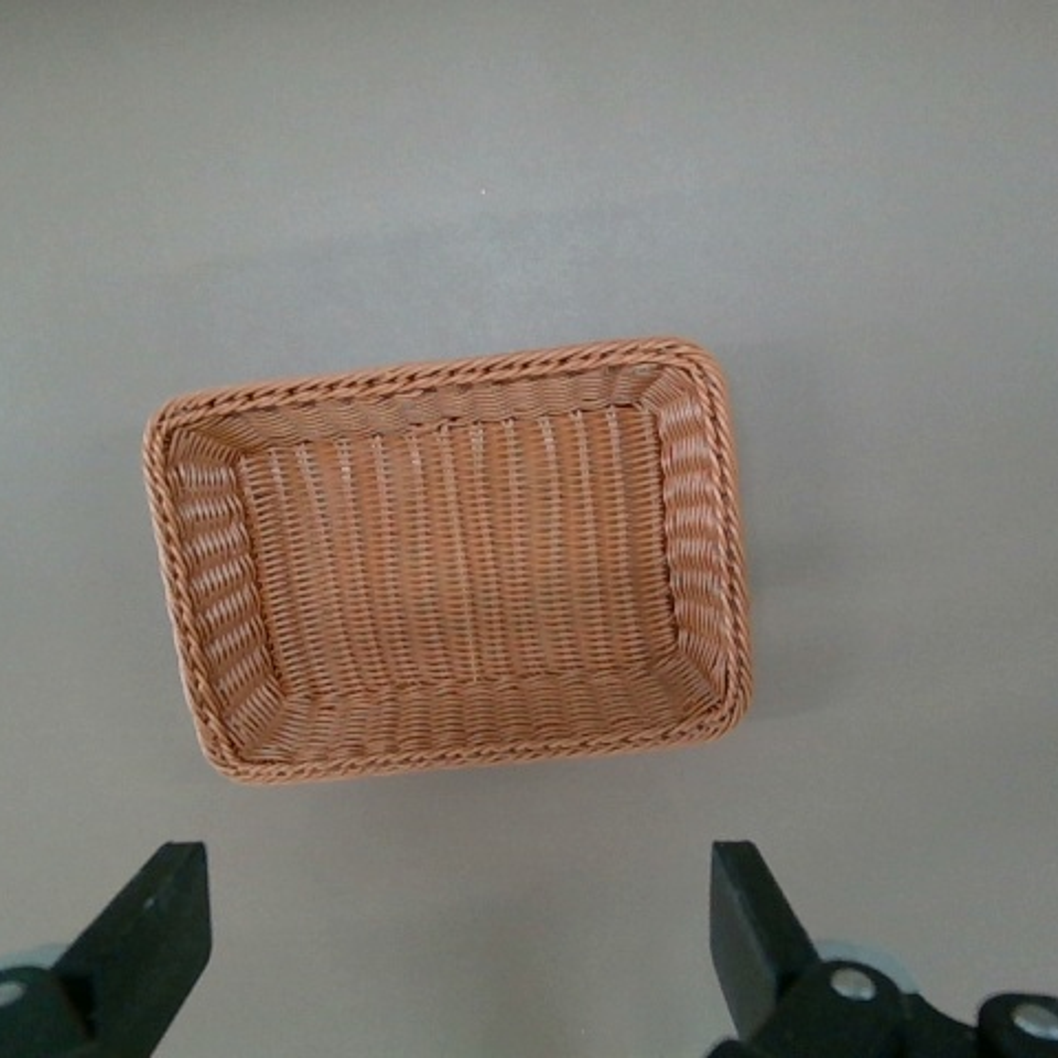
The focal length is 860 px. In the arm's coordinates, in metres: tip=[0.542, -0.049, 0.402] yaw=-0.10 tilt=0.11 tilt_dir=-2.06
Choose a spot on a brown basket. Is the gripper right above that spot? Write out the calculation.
Brown basket: pixel (441, 373)
Spot straight below the gripper: (524, 520)
Offset right in the picture ≈ -0.045 m
Offset up in the picture ≈ 0.094 m
Picture right, in the arm's axes = (cos(yaw), sin(yaw)) = (cos(-0.10), sin(-0.10)) = (0.995, -0.100)
Picture up, in the arm's axes = (-sin(yaw), cos(yaw)) = (0.100, 0.995)
Move = offset right × picture right + offset up × picture up = -0.045 × (0.995, -0.100) + 0.094 × (0.100, 0.995) = (-0.035, 0.098) m
Goal = tip + move = (0.542, -0.049) + (-0.035, 0.098) = (0.507, 0.049) m
Length of the move = √((-0.035)² + 0.098²) = 0.104 m
Lined up (within 0.02 m)? 0.104 ≥ 0.02, so no
